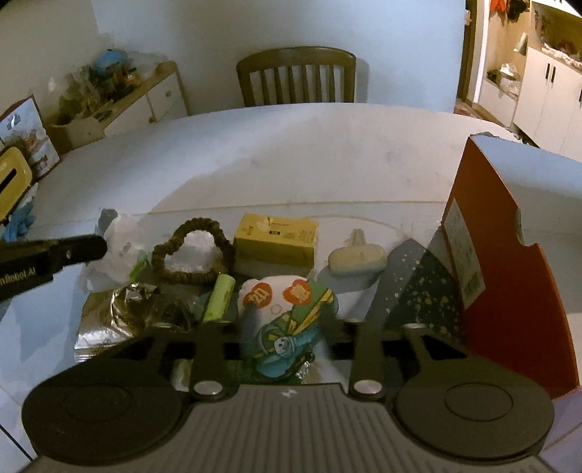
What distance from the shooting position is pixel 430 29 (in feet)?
2.472

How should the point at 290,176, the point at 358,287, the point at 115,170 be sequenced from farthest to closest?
the point at 115,170
the point at 290,176
the point at 358,287

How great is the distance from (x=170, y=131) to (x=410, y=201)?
0.461 m

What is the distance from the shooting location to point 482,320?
0.158m

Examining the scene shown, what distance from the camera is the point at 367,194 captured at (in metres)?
0.300

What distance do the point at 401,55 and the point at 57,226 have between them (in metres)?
1.281

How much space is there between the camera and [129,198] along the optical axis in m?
0.350

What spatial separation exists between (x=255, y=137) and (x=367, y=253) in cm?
28.2

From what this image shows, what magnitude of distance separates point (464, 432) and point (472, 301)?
0.595 ft

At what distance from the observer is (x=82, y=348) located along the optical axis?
0.561 feet

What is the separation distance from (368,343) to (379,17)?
1200 mm

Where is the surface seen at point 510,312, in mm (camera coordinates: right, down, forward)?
(139, 43, 124)

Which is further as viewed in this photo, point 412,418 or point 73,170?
point 73,170

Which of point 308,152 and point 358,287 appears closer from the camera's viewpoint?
point 358,287

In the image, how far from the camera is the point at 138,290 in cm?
20.6

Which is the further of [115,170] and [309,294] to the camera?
[115,170]

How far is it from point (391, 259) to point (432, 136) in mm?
277

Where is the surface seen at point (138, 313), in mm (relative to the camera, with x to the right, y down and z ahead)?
(-124, 58, 194)

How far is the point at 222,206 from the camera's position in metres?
0.310

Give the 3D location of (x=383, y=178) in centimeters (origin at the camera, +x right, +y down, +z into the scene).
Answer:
(11.6, -8.0, 31.6)

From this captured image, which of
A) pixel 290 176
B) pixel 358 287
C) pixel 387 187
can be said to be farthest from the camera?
pixel 290 176

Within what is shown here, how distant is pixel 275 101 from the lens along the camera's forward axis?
3.288 ft

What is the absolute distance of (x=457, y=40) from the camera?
76.1 cm
